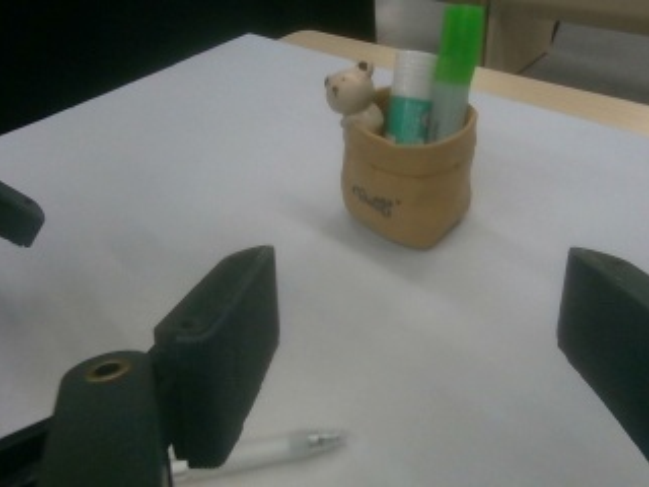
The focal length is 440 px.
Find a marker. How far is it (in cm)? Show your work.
Pixel: (461, 43)
Opposite edges: (437, 71), (471, 76)
Size in pixels = √((471 − 437)² + (76 − 71)²) = 34 px
Actual size ≈ 2.0 cm
Depth = focal length × actual size ÷ size in pixels = 440 × 2.0 ÷ 34 = 25.9 cm
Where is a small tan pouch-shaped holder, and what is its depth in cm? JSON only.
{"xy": [404, 181], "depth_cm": 24.8}
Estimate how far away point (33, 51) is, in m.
0.831
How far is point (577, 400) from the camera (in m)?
0.205
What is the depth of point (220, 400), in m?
0.069
